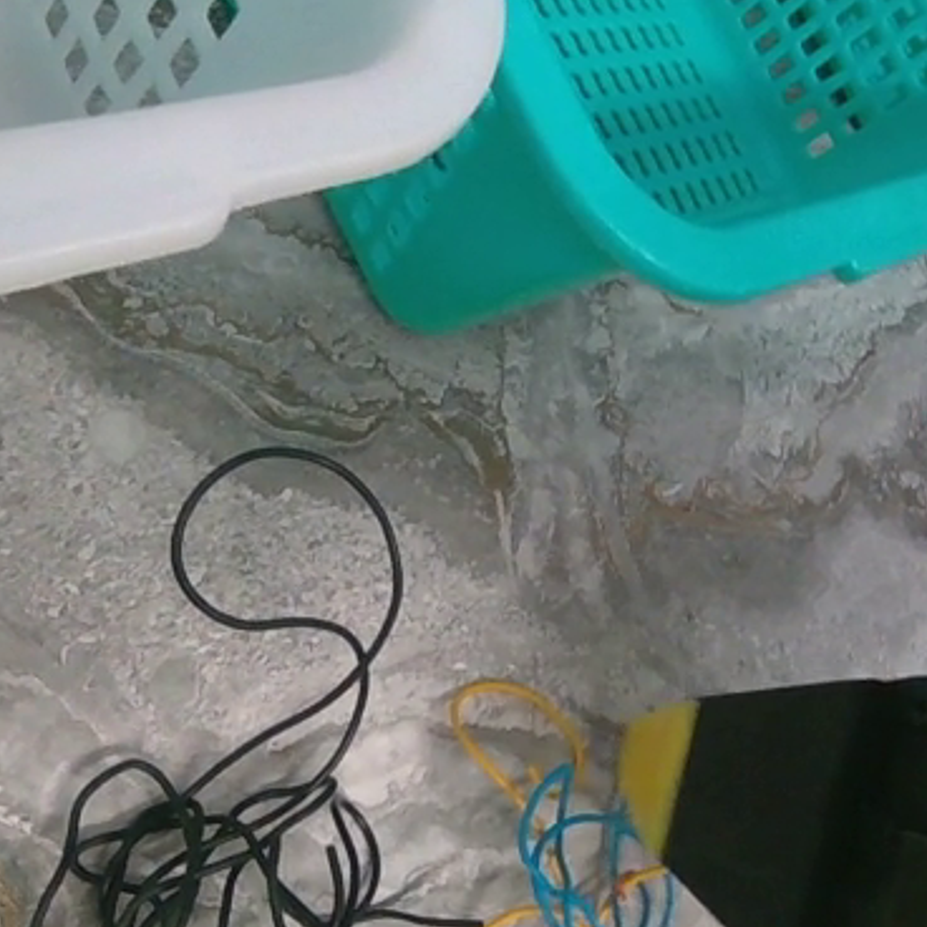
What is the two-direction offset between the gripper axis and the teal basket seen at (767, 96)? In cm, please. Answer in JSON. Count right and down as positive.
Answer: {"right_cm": 11.6, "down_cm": -5.1}
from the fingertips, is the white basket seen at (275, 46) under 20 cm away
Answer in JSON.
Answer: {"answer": true}
